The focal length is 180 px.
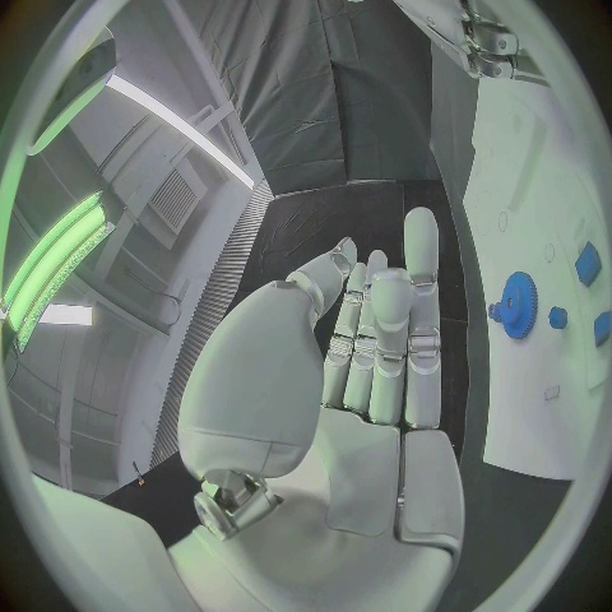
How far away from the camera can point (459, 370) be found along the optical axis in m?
0.60

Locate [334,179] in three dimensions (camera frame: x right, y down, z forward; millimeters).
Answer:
(177, -714, 1081)

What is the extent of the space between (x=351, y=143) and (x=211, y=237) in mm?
1554

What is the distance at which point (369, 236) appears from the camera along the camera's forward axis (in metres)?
0.91

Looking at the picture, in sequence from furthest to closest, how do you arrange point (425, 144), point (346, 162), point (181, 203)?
point (181, 203), point (346, 162), point (425, 144)

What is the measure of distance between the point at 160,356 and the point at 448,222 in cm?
245.9

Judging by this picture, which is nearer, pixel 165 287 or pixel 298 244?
pixel 298 244

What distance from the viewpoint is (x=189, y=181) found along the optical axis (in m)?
1.42

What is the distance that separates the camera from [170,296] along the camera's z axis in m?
1.45

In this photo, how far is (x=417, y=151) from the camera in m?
0.79

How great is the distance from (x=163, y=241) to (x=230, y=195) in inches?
35.05

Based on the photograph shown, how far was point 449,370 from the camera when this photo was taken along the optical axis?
2.047 feet

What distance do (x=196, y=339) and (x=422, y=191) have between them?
1869 mm

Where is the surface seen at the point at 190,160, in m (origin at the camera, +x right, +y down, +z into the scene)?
(-1.346, -1.332, 1.421)

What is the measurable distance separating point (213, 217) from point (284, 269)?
134.5 centimetres

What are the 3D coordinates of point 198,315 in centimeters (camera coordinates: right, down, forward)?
(-94.2, 6.1, 129.2)

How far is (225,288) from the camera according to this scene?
1.25 metres

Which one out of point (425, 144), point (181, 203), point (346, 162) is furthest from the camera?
point (181, 203)

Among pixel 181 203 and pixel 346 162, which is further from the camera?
pixel 181 203

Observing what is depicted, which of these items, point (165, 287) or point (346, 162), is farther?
point (165, 287)

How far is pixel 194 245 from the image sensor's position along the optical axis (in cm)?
160.4

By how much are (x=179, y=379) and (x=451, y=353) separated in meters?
1.84

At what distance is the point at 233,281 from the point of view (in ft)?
4.04
